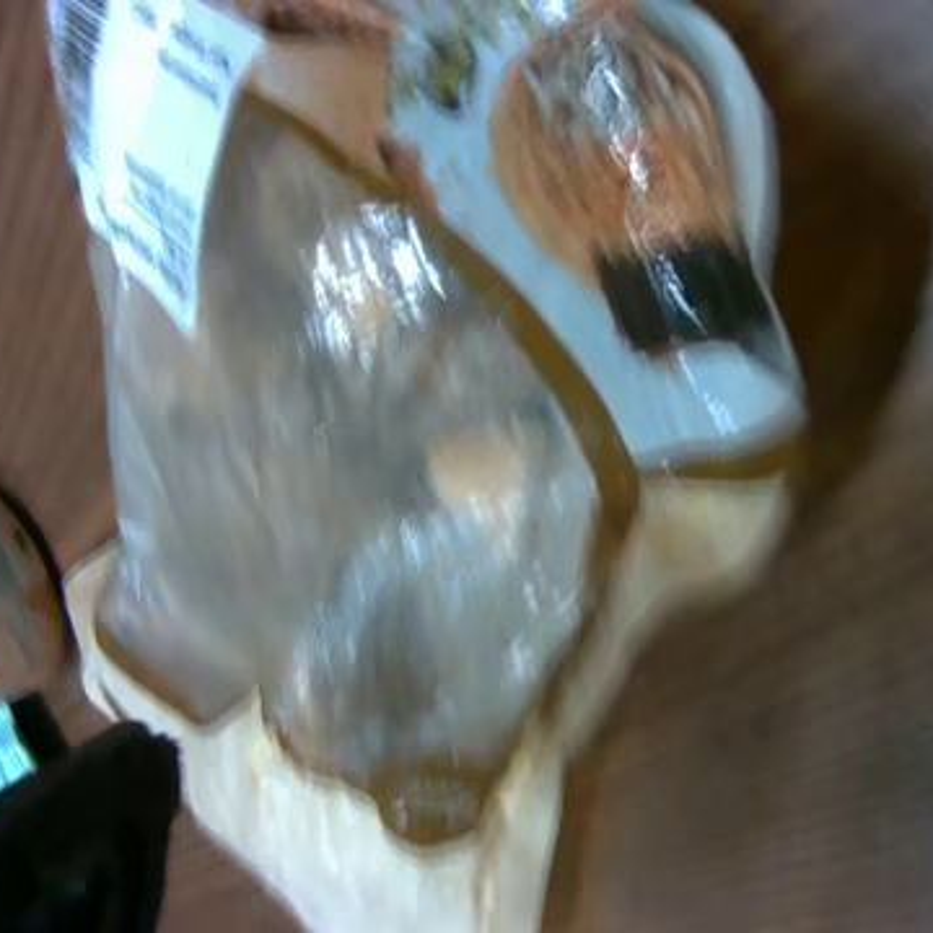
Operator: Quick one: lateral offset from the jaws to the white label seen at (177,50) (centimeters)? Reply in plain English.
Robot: With respect to the gripper tips, the lateral displacement of the white label seen at (177,50) is 4.7cm left.
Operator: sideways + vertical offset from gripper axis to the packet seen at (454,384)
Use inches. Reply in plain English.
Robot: In the gripper's own frame, pointing the fingers straight at the packet seen at (454,384) calls for a shift of 0.5in left and 1.5in up.
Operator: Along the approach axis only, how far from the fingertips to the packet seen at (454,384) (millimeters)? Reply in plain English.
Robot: Ignoring sideways offset, the packet seen at (454,384) is ahead of the fingertips along the gripper's axis by 20mm.
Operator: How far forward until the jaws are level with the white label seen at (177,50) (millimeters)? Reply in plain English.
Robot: Moving straight along its axis, the tool tip reaches the level of the white label seen at (177,50) after 37mm.
